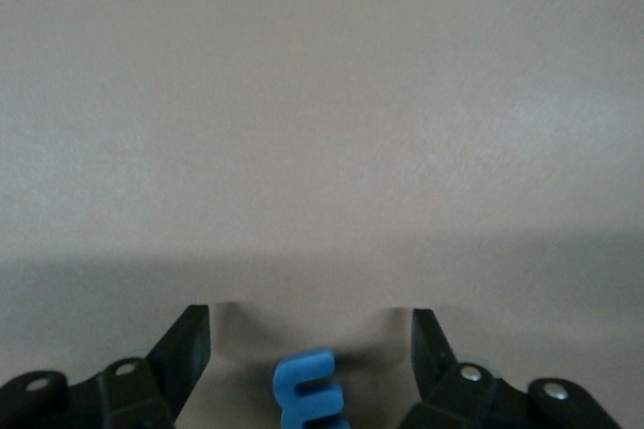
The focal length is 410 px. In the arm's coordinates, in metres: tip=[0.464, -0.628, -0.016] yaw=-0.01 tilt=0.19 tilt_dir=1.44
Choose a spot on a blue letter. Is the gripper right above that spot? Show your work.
Blue letter: at (309, 390)
Going straight down, the gripper lands at: (310, 334)
Error right in the image: about 0.000 m
Error up in the image: about -0.015 m
Image right, in the arm's axes = (cos(yaw), sin(yaw)) = (cos(-0.01), sin(-0.01)) = (1.000, -0.010)
Image up, in the arm's axes = (-sin(yaw), cos(yaw)) = (0.010, 1.000)
Move = error right * image right + error up * image up = 0.000 * (1.000, -0.010) + (-0.015) * (0.010, 1.000) = (0.000, -0.015) m
New position = tip + move = (0.464, -0.628) + (0.000, -0.015) = (0.464, -0.643) m
Distance to move = sqrt(0.000^2 + (-0.015)^2) = 0.015 m
Lined up (within 0.02 m)? 0.015 < 0.02, so yes
